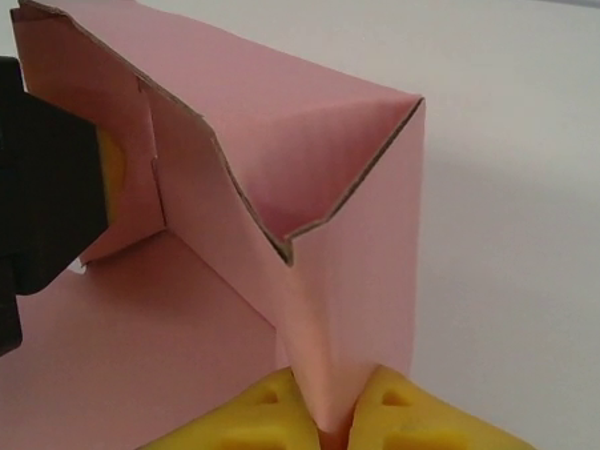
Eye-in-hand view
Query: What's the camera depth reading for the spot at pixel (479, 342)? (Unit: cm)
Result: Along the camera's viewing axis, the spot at pixel (479, 342) is 27.1 centimetres out.
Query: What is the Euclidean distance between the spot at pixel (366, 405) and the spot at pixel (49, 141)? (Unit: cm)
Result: Between the spot at pixel (366, 405) and the spot at pixel (49, 141), the distance is 12.9 centimetres.
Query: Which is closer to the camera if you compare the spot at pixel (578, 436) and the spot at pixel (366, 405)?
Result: Looking at the spot at pixel (578, 436) and the spot at pixel (366, 405), what sits nearer the lens is the spot at pixel (366, 405).
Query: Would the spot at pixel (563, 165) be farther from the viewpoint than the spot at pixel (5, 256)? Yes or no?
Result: Yes
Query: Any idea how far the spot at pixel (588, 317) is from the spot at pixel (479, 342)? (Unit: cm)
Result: The spot at pixel (588, 317) and the spot at pixel (479, 342) are 6.1 centimetres apart.
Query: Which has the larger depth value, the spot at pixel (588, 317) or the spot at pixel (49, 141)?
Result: Of the spot at pixel (588, 317) and the spot at pixel (49, 141), the camera is farther from the spot at pixel (588, 317).
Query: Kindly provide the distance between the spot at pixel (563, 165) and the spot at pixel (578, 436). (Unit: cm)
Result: The spot at pixel (563, 165) and the spot at pixel (578, 436) sit about 17.2 centimetres from each other.
